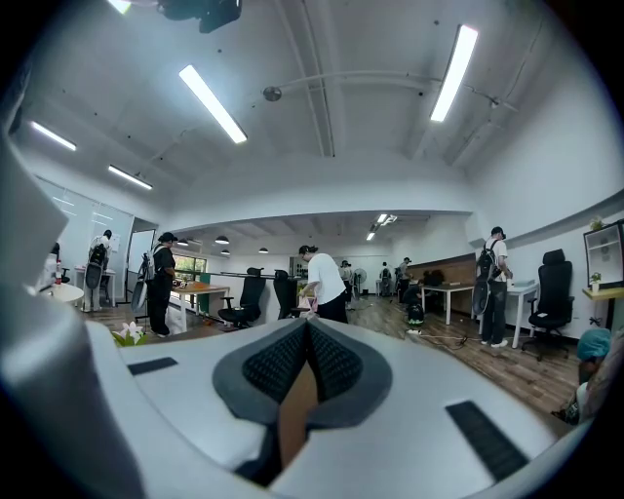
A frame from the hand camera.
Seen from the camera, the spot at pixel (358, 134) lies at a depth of 221 cm.
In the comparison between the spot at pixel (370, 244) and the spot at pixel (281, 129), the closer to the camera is the spot at pixel (281, 129).
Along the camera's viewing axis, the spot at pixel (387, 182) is 235 cm out.
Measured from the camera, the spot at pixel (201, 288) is 199 cm away.
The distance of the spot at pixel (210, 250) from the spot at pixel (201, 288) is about 516 cm.
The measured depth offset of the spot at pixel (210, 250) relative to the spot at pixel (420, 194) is 401 cm.
